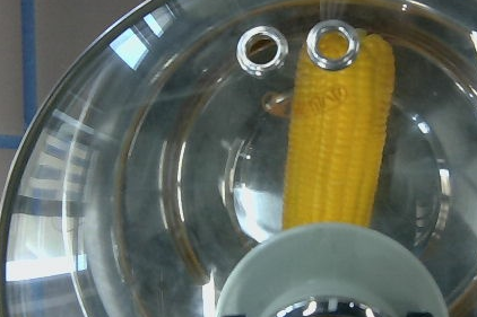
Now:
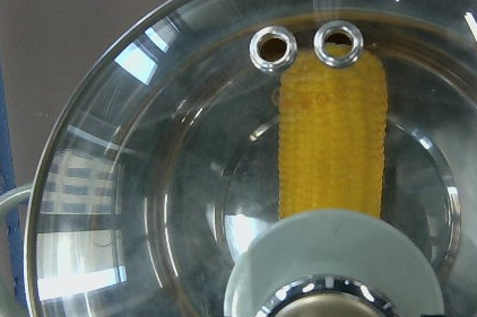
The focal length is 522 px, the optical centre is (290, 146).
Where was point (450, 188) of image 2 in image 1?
[442, 171]
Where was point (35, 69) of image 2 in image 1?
[67, 25]
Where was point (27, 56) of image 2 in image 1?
[60, 12]
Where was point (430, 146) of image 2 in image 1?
[427, 130]
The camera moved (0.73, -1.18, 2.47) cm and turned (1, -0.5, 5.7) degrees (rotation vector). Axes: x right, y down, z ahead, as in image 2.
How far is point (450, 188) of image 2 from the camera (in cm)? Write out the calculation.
Match in image 1: (442, 171)
Lens distortion: small
Without the rotation = (442, 171) rotated by (-1, 0.5, -5.7) degrees = (449, 165)
Parallax in y = 165 - 188 = -23 px
Pixels from centre = 165 - 146 = 19 px
Depth = (focal length * move down - pixels from centre * move ahead) / parallax = (522 * (-1.18) - 19 * 2.47) / (-23) = (-615.96 - 46.93) / (-23) = -662.89 / (-23) = 28.8 cm
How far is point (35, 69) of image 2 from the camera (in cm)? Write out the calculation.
Match in image 1: (67, 25)
Lens distortion: small
Without the rotation = (67, 25) rotated by (-1, 0.5, -5.7) degrees = (63, 57)
Parallax in x = 63 - 35 = 28 px
Pixels from centre = 63 - 290 = -227 px
Depth = (focal length * move right - pixels from centre * move ahead) / parallax = (522 * 0.73 - (-227) * 2.47) / 28 = (381.06 - (-560.69)) / 28 = 941.75 / 28 = 33.6 cm
